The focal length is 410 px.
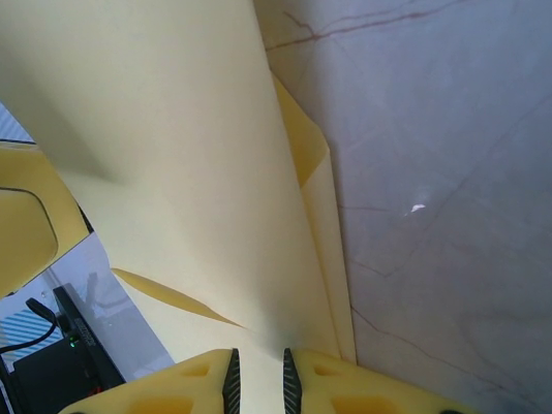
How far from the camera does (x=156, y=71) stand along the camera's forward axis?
0.072m

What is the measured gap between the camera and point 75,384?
350 mm

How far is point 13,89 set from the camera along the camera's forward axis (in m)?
0.106

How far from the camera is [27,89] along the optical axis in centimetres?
10.3

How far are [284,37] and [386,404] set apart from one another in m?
0.064

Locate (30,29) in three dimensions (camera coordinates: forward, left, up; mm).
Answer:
(88, 55, 40)

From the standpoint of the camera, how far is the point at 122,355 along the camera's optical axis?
0.288 m

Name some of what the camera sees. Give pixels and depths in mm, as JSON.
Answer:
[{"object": "sheet", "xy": [167, 142], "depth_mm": 81}]

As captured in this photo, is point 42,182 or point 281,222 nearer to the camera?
point 281,222

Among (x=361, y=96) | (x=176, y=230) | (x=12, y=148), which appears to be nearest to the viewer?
(x=361, y=96)

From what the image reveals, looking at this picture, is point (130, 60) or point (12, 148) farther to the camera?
point (12, 148)

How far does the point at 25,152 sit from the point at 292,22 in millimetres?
113

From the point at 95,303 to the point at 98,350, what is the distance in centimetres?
8.6

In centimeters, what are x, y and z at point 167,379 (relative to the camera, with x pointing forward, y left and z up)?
(7.2, 2.0, -3.2)

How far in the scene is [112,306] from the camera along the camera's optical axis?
253mm

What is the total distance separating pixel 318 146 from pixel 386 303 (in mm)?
29

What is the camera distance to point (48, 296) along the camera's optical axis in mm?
484

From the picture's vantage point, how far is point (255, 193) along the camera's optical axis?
7.3 centimetres
